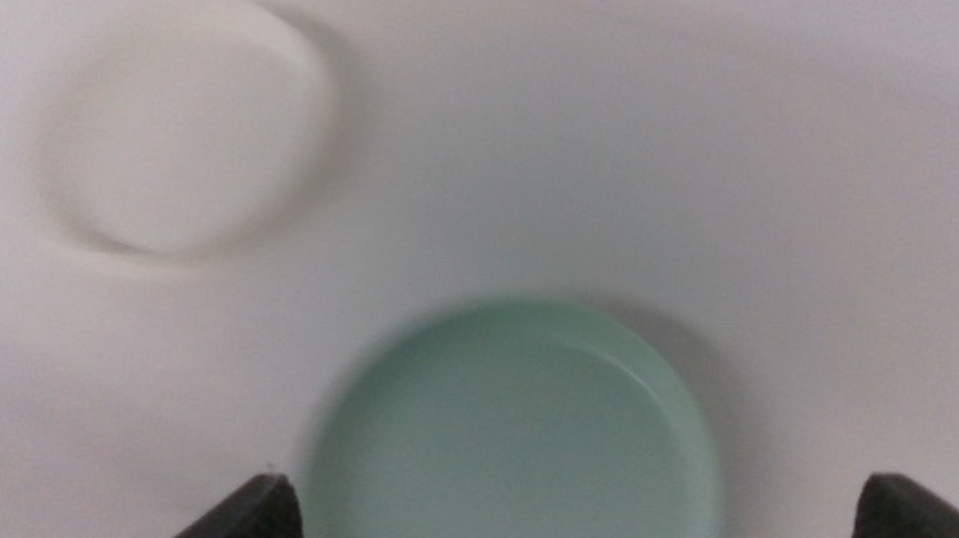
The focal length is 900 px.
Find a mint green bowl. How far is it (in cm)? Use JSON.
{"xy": [513, 489], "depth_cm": 39.0}
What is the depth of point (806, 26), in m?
0.481
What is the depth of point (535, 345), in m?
0.422
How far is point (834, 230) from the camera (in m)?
0.430
